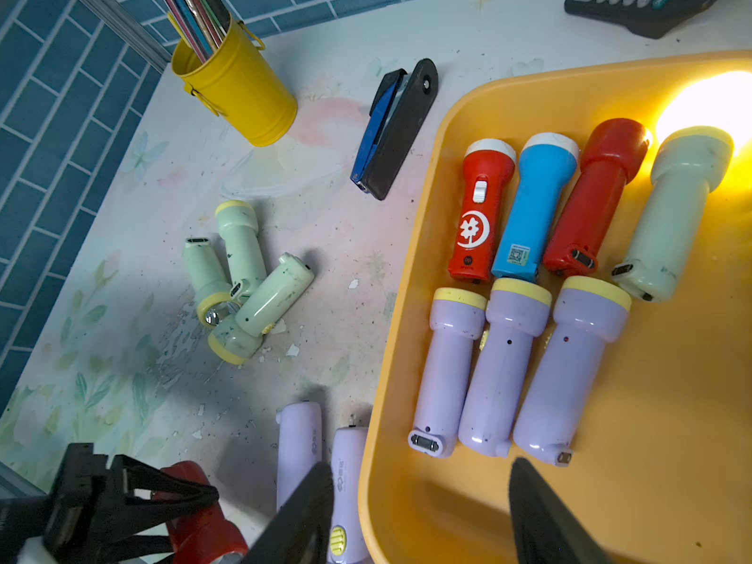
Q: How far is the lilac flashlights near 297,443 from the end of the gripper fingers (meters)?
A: ~0.221 m.
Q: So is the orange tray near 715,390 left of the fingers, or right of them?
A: Right.
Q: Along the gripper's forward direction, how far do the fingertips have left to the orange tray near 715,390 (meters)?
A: ~0.105 m.
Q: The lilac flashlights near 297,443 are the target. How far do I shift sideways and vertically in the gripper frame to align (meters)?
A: Left 0.101 m, down 0.147 m.
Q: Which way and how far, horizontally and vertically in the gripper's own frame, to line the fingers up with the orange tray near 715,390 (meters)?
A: Right 0.205 m, down 0.066 m.
